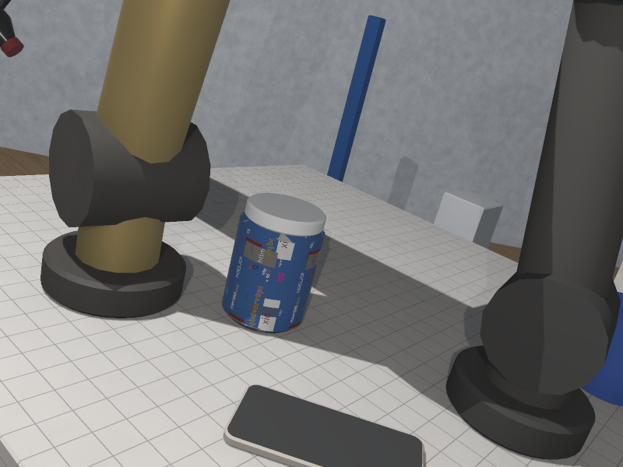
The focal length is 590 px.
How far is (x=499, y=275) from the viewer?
0.926m

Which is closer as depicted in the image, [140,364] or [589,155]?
[589,155]

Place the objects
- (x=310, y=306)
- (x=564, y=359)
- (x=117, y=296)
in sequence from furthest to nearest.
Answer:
(x=310, y=306) > (x=117, y=296) > (x=564, y=359)

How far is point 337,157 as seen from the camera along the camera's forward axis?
219.0 cm

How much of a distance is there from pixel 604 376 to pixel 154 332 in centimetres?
46.7

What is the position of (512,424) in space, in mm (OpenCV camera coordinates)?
(170, 162, 504)

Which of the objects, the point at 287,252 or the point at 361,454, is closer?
the point at 361,454

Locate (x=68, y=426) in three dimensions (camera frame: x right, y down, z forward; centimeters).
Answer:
(-17.0, 13.5, 41.6)

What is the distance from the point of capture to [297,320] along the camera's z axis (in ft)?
1.987

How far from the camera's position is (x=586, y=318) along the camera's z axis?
0.468 m

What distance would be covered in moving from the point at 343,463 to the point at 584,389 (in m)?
0.345

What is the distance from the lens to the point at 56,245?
588mm

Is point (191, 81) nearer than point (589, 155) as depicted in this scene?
No

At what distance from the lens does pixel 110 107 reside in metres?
0.505

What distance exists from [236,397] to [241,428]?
1.91 inches

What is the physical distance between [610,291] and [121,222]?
44.5cm

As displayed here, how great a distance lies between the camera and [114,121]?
1.665ft

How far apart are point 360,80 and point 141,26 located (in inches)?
66.66

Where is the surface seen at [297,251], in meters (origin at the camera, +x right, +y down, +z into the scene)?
(-0.014, 0.017, 0.564)

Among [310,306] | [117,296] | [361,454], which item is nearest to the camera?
[361,454]

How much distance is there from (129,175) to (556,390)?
1.324 feet

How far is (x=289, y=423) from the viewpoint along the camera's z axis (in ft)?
1.522

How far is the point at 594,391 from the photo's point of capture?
2.094 ft
